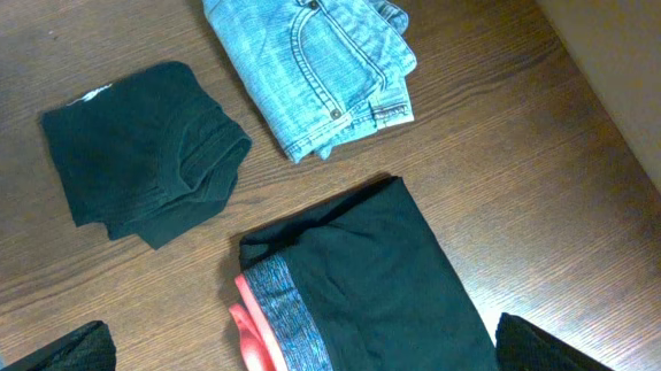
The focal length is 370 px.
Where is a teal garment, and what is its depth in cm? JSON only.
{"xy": [148, 145], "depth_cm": 33.6}
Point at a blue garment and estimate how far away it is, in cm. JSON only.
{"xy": [322, 56], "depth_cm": 35.3}
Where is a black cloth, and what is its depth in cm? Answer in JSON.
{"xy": [393, 314], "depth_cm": 33.0}
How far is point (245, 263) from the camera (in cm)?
33.4
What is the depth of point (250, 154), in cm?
37.2
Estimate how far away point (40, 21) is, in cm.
38.9
